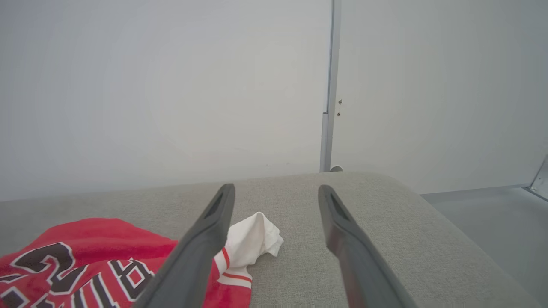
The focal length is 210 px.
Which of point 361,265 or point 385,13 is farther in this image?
point 385,13

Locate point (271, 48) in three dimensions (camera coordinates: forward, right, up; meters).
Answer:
(0.523, -0.009, 0.307)

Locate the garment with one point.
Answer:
(86,256)

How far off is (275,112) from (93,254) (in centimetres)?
48.3

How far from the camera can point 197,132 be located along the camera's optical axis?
1.885ft

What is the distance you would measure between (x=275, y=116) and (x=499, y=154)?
864 millimetres

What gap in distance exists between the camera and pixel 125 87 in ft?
1.664

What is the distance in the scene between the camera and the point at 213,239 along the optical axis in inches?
3.14

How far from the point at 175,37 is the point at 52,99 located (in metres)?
0.346

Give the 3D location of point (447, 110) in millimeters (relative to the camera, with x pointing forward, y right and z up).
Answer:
(674, 565, 197)

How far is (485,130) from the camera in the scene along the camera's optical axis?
71.2 centimetres

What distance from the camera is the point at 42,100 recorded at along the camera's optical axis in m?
0.489

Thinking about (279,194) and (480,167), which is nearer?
(279,194)

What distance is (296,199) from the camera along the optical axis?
37.6 centimetres

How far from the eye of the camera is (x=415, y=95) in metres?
0.646

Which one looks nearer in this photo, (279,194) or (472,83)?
(279,194)

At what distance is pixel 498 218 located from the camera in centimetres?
84.5

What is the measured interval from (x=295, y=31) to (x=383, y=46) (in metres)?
0.263
